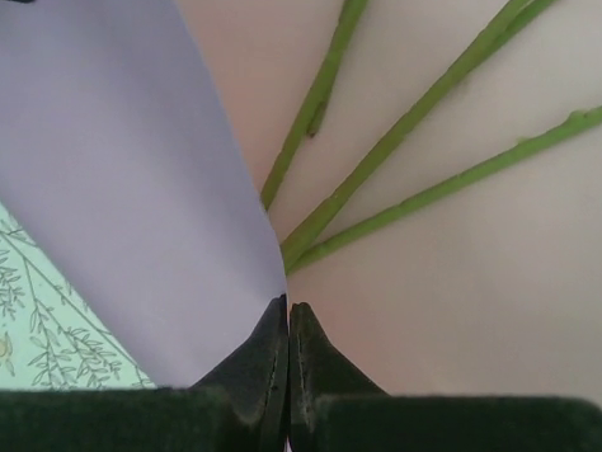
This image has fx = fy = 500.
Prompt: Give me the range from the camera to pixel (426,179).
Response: 17.5 cm

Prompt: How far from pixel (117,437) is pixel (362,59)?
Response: 16.7 cm

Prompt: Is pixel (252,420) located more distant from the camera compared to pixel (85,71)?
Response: No

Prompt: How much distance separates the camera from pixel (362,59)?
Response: 17.8 cm

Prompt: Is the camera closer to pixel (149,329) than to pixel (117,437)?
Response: No

